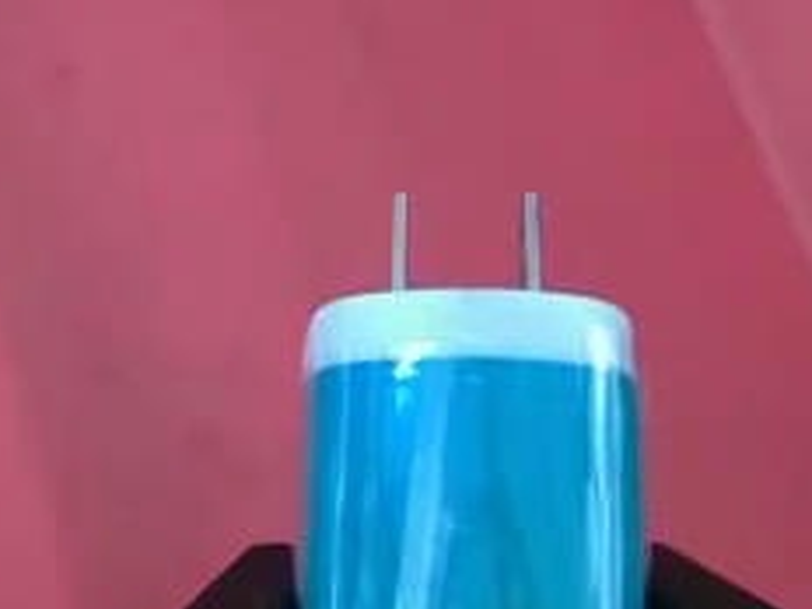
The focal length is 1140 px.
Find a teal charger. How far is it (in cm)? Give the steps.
Location: (470, 379)
Edges: (309, 458), (638, 458)
Apparent size = 638 - 309 = 329 px
Real size ≈ 2.7 cm
Depth = focal length · real size / apparent size = 1140 · 2.7 / 329 = 9.4 cm
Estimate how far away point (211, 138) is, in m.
0.185
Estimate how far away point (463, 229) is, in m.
0.185
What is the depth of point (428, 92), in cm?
19.0
